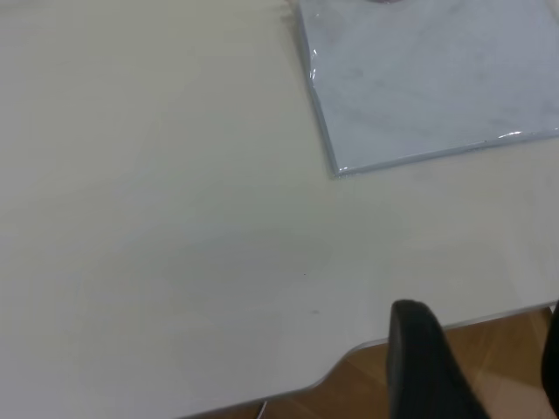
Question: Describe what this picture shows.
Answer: A pale tabletop is seen from above with a flat grey sheet at the top right, dark gripper fingers at the lower right, and a brown surface below the table's edge.

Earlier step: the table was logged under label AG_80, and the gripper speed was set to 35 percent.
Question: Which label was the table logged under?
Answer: The table was logged under label AG_80.

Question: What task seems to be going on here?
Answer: The gripper seems to be working over a table with a flat grey sheet on it, but the exact task isn't clear.

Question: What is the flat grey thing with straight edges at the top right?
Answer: It looks like a thin mat or plastic sheet lying on the white table.

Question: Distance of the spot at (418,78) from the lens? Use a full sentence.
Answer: The spot at (418,78) lies at roughly 59.2 cm from the camera.

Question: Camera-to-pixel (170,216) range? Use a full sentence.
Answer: Measured from the camera, pixel (170,216) is 52.1 cm away.

